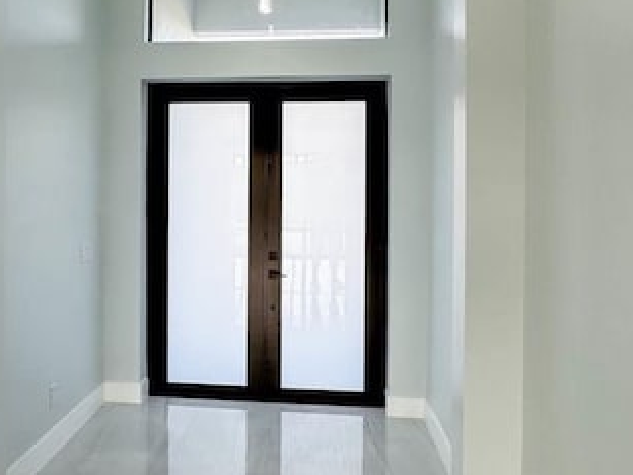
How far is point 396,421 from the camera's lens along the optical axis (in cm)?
409

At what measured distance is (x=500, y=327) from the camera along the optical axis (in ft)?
6.98

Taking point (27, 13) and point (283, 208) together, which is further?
point (283, 208)

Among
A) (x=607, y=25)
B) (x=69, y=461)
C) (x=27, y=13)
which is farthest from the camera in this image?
(x=69, y=461)

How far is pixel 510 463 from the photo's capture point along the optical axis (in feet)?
7.10

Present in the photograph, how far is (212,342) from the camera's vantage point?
173 inches

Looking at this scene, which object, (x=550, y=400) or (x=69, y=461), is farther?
(x=69, y=461)

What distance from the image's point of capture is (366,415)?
4.19 meters

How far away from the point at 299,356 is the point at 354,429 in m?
0.68

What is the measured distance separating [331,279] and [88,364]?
5.82 feet

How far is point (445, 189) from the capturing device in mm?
3337

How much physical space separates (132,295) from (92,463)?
3.93ft

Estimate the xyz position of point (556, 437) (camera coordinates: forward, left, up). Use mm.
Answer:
(1868, -699, -579)

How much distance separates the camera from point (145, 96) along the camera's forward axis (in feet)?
13.2

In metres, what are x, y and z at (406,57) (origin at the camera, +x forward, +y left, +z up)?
(3.91, -0.59, 1.22)

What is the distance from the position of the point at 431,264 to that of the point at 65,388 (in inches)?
96.0

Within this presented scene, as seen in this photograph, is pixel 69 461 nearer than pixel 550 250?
No

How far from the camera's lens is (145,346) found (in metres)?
4.29

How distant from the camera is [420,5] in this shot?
386 cm

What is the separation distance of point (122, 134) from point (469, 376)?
2.93 m

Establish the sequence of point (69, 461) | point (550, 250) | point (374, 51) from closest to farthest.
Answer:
1. point (550, 250)
2. point (69, 461)
3. point (374, 51)

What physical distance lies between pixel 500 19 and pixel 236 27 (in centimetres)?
247

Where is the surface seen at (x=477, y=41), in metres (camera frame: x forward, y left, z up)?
(2.04, -0.55, 0.69)
